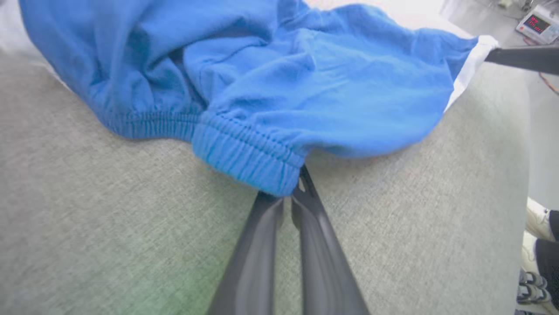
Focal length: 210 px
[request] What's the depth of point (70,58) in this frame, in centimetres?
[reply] I'd say 11.7cm.
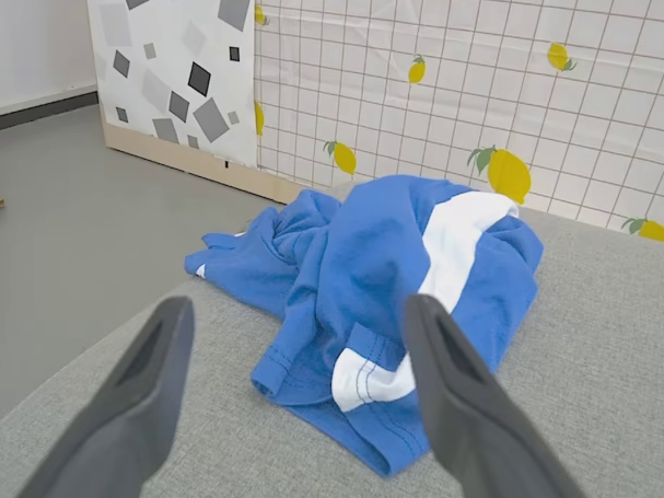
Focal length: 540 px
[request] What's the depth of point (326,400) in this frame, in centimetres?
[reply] I'd say 28.2cm.
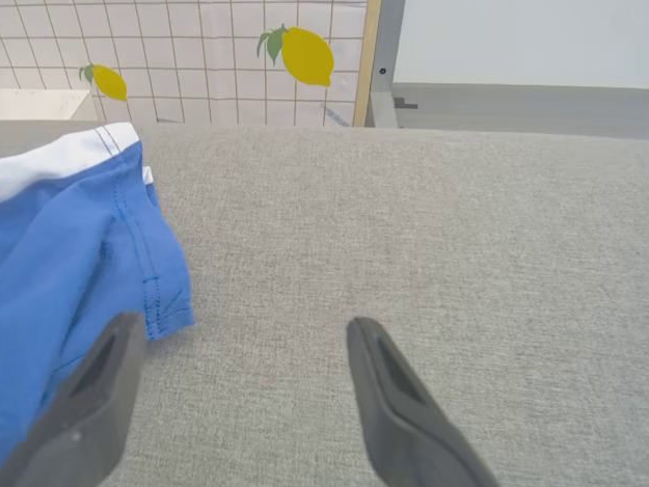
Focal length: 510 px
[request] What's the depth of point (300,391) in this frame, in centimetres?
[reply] I'd say 20.4cm.
